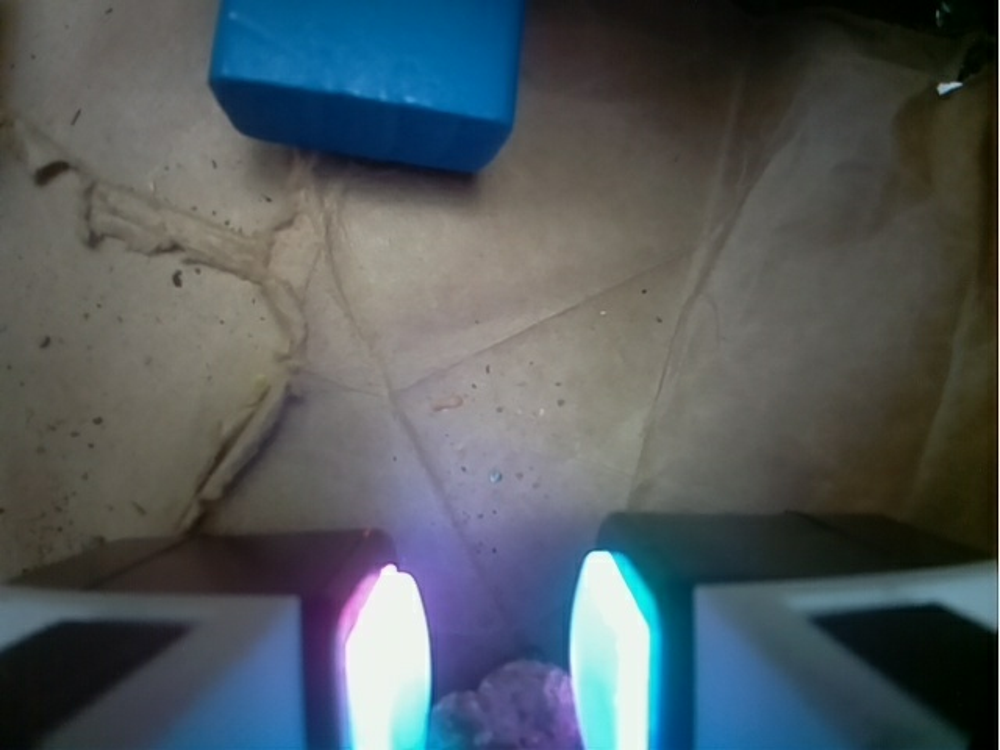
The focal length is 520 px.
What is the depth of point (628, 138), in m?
0.07
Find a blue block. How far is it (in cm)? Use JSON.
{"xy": [408, 82], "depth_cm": 4.8}
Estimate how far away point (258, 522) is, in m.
0.07
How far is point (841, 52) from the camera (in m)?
0.07
